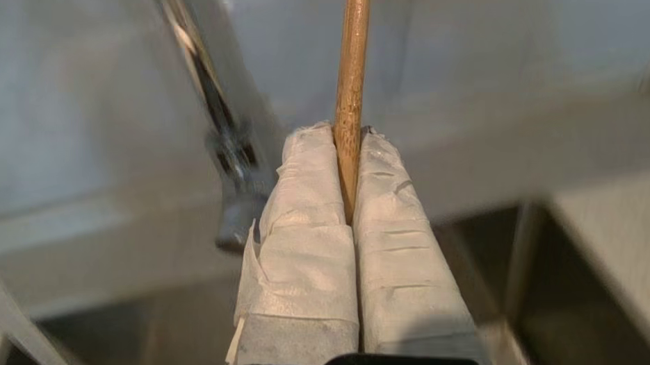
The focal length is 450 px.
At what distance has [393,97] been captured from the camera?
0.45 meters

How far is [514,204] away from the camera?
42.4 centimetres

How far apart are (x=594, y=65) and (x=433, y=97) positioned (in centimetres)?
16.1

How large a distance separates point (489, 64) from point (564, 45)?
0.07 metres

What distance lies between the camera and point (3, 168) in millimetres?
417

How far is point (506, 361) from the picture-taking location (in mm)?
536

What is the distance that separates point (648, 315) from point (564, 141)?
18.2 centimetres

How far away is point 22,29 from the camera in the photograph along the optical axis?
336 millimetres

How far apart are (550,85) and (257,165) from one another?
1.018ft

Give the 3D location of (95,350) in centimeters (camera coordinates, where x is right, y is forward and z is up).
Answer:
(-24.2, 46.2, -17.7)

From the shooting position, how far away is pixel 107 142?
41.9 centimetres

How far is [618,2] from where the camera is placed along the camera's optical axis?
417mm

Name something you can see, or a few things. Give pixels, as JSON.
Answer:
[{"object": "chopsticks", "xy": [352, 54]}]

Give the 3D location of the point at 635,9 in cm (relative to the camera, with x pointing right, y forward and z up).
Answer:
(28.8, 42.5, 16.2)

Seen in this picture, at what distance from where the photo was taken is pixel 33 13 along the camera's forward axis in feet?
1.08

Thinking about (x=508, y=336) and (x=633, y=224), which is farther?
(x=508, y=336)
